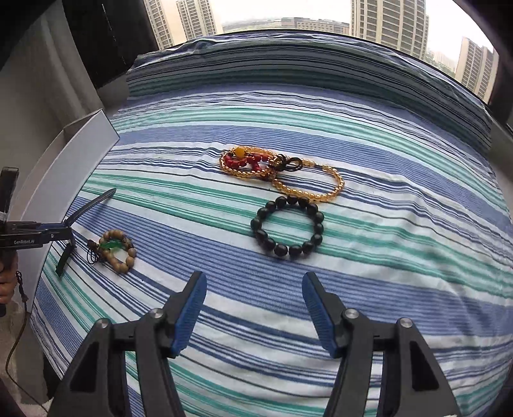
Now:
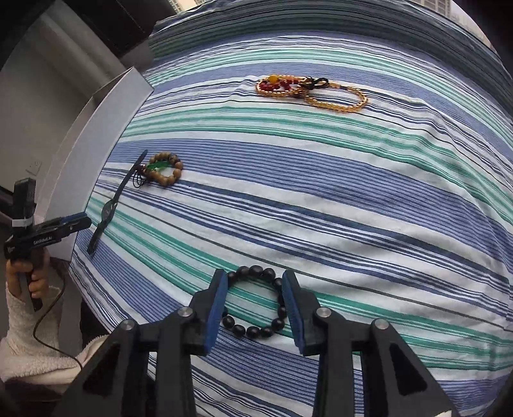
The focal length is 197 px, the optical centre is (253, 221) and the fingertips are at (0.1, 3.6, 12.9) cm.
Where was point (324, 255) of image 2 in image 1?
[283, 372]
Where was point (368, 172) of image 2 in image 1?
[336, 281]
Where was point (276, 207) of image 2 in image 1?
[232, 322]
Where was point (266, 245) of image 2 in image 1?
[223, 360]
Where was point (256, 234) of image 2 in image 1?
[212, 348]
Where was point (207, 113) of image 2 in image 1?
[165, 187]
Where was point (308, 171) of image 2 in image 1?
[269, 282]
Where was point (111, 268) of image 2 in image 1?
[71, 342]
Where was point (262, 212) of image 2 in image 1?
[217, 326]
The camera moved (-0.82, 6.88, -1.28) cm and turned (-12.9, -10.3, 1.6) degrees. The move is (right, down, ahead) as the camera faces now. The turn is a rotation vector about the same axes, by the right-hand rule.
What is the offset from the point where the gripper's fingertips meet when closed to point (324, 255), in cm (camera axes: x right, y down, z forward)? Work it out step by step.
Same point in image 1: (283, 372)
Lens distortion: too large to triangulate
Depth by eye ≈ 16.8 cm
Right of the camera ≈ 6.4 cm
Down from the camera ≈ 3.1 cm
From the fingertips = (right, down, depth) − fingertips = (6.4, 3.1, 16.8) − (0.1, 3.6, 12.9) = (6.3, -0.5, 3.9) cm
Between the fingers? no
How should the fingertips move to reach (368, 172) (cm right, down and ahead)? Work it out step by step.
Same point in image 1: (336, 281)
Lens distortion: too large to triangulate
Depth by eye ≈ 17.5 cm
Right of the camera ≈ 11.9 cm
Down from the camera ≈ -5.2 cm
From the fingertips = (right, down, depth) − fingertips = (11.9, -5.2, 17.5) − (0.1, 3.6, 12.9) = (11.8, -8.8, 4.6) cm
Between the fingers? no
